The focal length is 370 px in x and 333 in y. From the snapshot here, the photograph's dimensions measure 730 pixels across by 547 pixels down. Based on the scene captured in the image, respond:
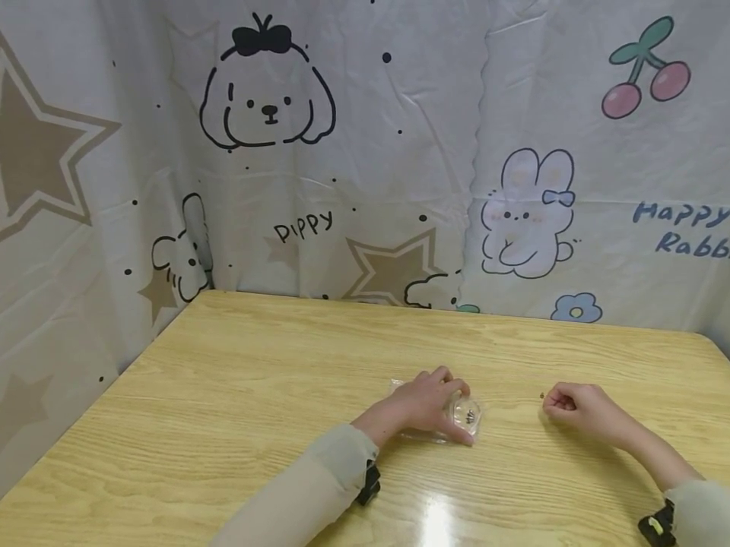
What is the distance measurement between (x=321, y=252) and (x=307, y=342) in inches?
7.30

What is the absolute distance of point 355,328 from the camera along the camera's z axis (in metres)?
0.69

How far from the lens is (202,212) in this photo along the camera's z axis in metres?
0.74

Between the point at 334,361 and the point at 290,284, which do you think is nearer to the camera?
the point at 334,361

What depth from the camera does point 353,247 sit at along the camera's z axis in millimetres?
687

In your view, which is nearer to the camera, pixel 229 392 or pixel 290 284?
pixel 229 392

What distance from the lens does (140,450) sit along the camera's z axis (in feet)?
1.65

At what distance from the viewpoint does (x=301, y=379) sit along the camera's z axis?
0.60 m

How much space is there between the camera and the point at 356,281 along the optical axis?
730 mm

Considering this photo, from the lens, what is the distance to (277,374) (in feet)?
1.99

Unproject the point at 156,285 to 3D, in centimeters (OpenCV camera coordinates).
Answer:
(-35.6, 2.2, 67.3)

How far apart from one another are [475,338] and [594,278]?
248 mm

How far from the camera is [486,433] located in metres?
0.51

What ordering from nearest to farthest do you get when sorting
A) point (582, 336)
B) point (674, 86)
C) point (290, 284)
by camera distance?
1. point (674, 86)
2. point (582, 336)
3. point (290, 284)

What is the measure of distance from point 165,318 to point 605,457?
732mm

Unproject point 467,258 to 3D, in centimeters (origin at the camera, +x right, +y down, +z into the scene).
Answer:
(18.7, -3.1, 66.6)

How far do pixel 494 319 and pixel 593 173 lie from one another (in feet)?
1.09

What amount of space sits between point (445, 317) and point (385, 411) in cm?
31.4

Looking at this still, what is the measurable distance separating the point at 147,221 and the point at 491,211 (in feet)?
1.84

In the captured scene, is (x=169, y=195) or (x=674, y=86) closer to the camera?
(x=674, y=86)

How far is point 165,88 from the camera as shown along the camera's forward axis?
61.5 centimetres

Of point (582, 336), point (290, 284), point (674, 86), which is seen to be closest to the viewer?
point (674, 86)

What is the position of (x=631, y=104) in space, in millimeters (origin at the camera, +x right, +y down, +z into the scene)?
(381, -269, 506)
